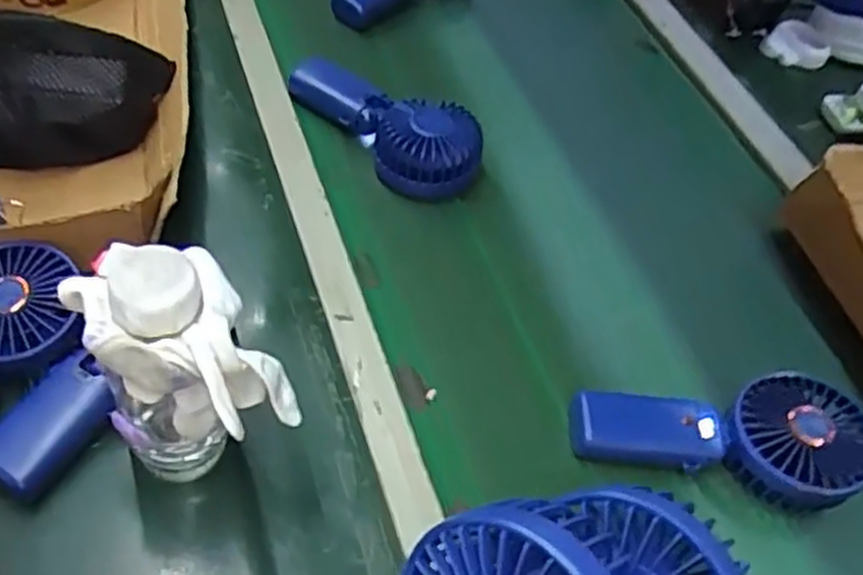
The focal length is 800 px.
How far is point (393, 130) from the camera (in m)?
0.657
